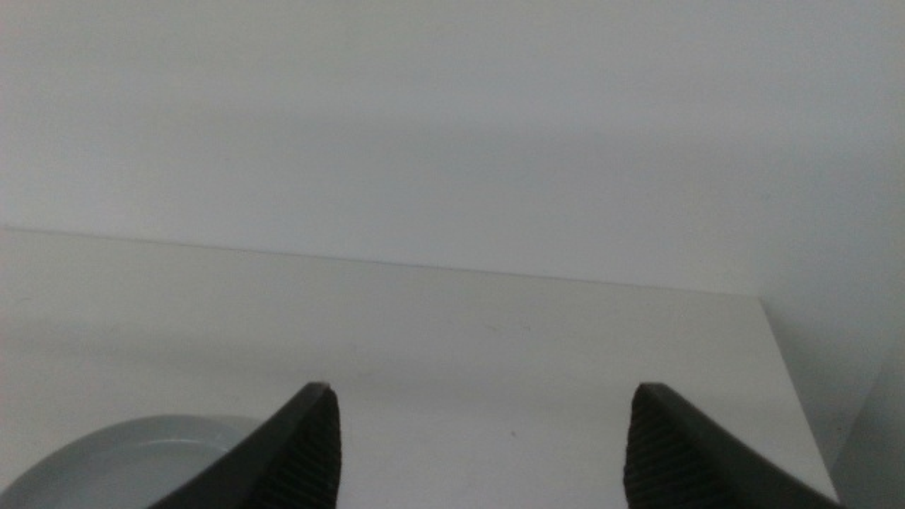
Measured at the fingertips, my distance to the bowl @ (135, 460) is 0.435 metres.
